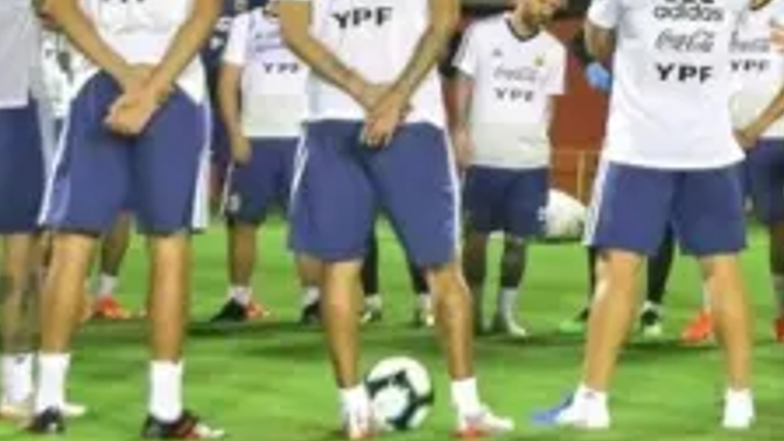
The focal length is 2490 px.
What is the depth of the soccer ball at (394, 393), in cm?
878.1
